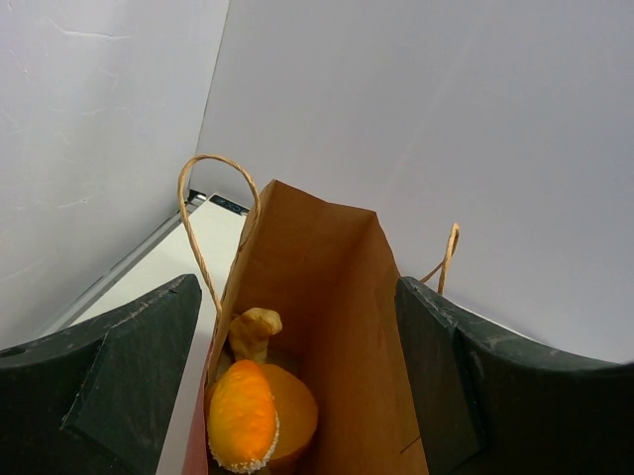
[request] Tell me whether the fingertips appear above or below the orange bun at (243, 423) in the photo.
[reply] Above.
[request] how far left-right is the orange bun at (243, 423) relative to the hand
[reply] 2 inches left.
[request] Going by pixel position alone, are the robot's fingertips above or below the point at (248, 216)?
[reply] Below.
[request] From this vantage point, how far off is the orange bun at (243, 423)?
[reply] 12 inches.
